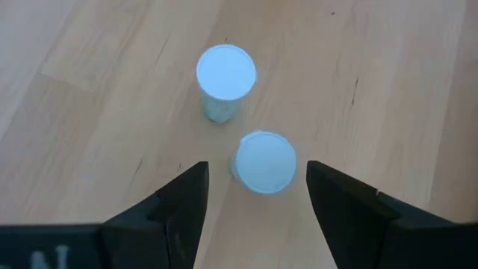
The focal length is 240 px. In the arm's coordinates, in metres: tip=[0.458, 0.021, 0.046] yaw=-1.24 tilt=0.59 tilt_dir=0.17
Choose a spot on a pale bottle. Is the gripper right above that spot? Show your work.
Pale bottle: at (264, 162)
Where the gripper would land: (262, 174)
Offset right in the picture: about -0.001 m
Offset up in the picture: about 0.004 m
Picture right, in the arm's axes = (cos(yaw), sin(yaw)) = (cos(-1.24), sin(-1.24)) = (0.325, -0.946)
Picture up, in the arm's axes = (-sin(yaw), cos(yaw)) = (0.946, 0.325)
Move = offset right * picture right + offset up * picture up = -0.001 * (0.325, -0.946) + 0.004 * (0.946, 0.325) = (0.003, 0.002) m
Goal = tip + move = (0.458, 0.021) + (0.003, 0.002) = (0.461, 0.023) m
Distance to move = sqrt(0.003^2 + 0.002^2) = 0.004 m
Lined up (within 0.02 m)? 0.004 < 0.02, so yes
